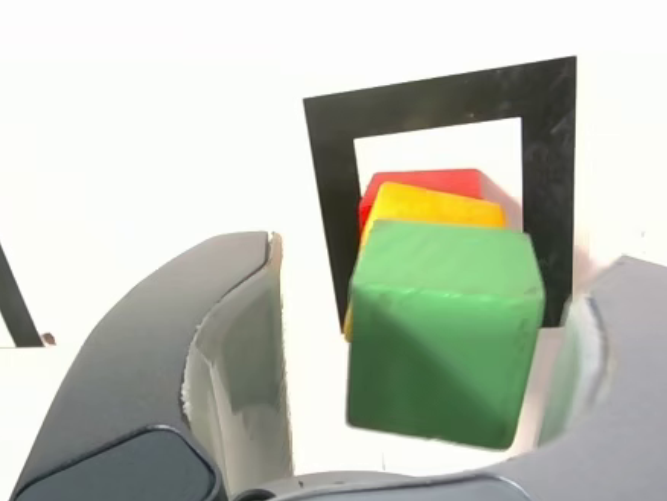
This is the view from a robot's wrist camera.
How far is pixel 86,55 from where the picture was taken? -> 24.4 centimeters.
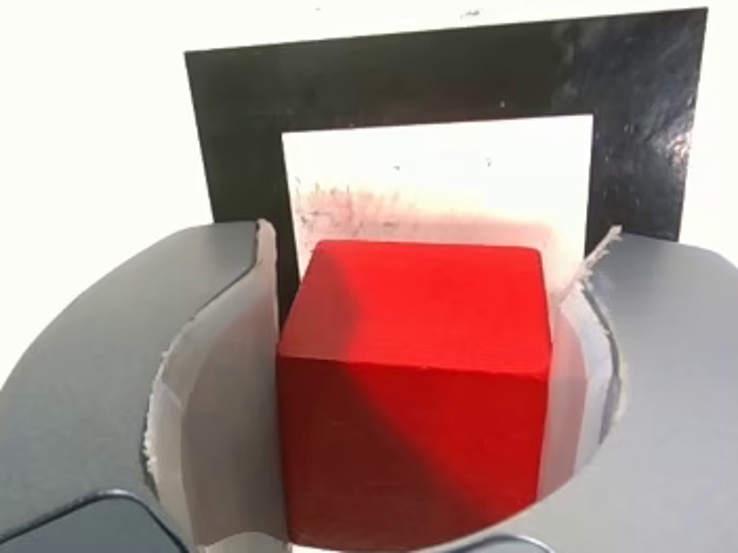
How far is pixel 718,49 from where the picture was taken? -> 15.5 centimeters.
